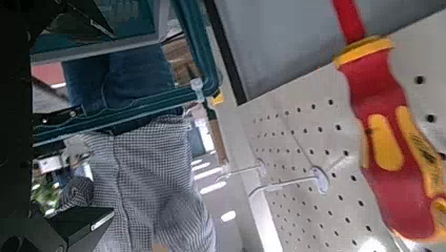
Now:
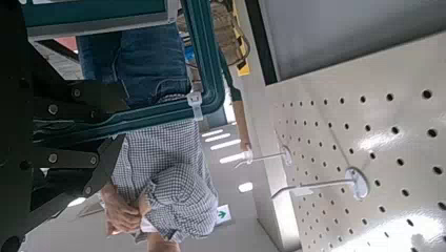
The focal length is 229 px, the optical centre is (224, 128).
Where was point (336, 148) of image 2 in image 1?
[299, 152]
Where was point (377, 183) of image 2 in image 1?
[333, 175]
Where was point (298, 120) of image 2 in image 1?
[267, 132]
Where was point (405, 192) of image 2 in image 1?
[353, 178]
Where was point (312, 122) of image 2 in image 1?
[279, 132]
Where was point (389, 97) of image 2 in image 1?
[330, 102]
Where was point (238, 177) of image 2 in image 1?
[220, 206]
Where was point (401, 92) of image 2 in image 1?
[337, 97]
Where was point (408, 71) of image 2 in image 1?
[339, 81]
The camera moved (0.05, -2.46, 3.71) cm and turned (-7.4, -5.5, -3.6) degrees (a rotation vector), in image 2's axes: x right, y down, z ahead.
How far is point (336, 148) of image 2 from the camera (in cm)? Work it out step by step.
In image 1: (299, 152)
Lens distortion: small
With the camera's turn undone = (299, 152) rotated by (7.4, 5.5, 3.6) degrees = (323, 128)
Shift in y = 128 - 148 = -20 px
Pixels from centre = 128 - 128 = 0 px
Depth = (focal length * move down - pixels from centre * move ahead) / shift = (229 * (-2.46) - 0 * 3.71) / (-20) = (-563.34 - 0) / (-20) = -563.34 / (-20) = 28.2 cm
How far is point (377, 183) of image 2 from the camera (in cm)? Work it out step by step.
In image 1: (333, 175)
Lens distortion: small
With the camera's turn undone = (333, 175) rotated by (7.4, 5.5, 3.6) degrees = (356, 154)
Shift in y = 154 - 183 = -29 px
Pixels from centre = 154 - 128 = 26 px
Depth = (focal length * move down - pixels from centre * move ahead) / shift = (229 * (-2.46) - 26 * 3.71) / (-29) = (-563.34 - 96.46) / (-29) = -659.8 / (-29) = 22.8 cm
